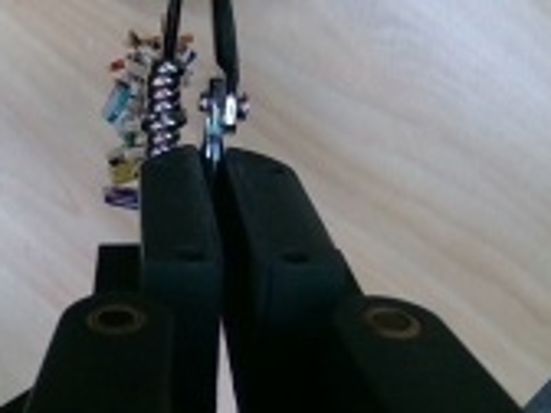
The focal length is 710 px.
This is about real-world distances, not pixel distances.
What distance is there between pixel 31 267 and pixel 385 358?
278mm

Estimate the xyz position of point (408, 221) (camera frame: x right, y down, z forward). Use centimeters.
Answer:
(6.0, 0.7, 35.1)

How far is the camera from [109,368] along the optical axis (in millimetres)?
65

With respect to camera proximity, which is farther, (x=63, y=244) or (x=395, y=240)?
(x=395, y=240)

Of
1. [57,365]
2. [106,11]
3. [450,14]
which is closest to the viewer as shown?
[57,365]

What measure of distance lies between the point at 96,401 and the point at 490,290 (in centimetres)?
32.6

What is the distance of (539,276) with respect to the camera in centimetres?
36.8

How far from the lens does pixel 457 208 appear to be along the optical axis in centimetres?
35.5

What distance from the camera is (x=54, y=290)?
0.32m

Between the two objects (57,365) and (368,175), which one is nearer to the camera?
(57,365)

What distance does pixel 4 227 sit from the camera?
314mm

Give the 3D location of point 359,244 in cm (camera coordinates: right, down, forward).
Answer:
(3.7, 1.8, 34.8)

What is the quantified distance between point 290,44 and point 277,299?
0.26 metres

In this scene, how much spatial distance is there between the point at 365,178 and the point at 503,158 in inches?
2.58

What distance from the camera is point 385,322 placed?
79 millimetres

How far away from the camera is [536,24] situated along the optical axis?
1.139ft

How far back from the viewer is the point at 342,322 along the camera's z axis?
0.08m
